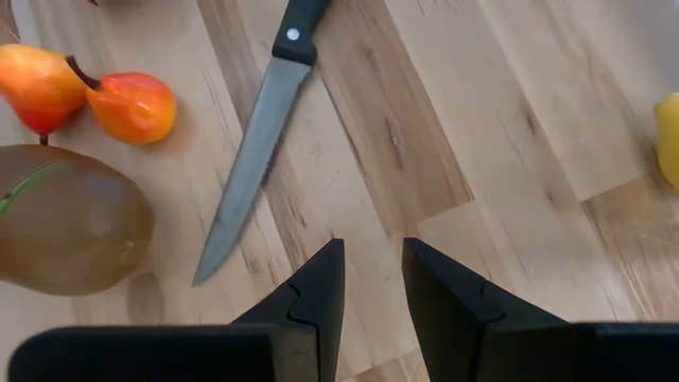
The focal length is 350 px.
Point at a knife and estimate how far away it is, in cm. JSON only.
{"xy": [255, 138], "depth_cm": 15.7}
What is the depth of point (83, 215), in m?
0.119
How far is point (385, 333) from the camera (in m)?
0.147
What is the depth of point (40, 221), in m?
0.113
